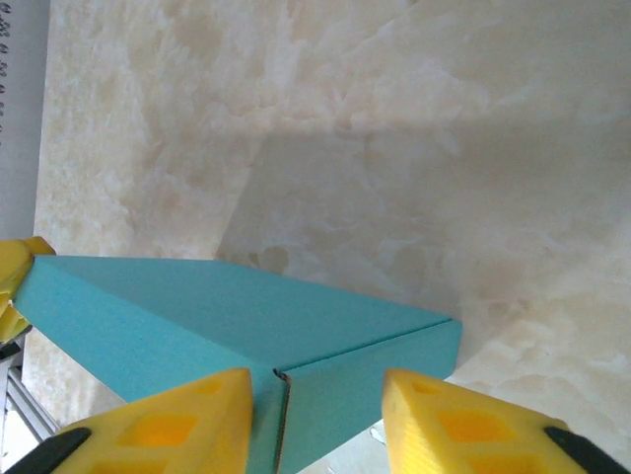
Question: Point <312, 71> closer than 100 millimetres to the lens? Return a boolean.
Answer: False

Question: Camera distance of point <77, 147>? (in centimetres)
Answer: 49.8 centimetres.

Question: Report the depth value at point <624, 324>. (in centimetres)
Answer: 15.3 centimetres.

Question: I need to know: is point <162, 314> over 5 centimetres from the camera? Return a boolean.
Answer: True

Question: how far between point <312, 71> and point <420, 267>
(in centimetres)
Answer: 14.8 centimetres.

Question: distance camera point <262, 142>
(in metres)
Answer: 0.284 metres.

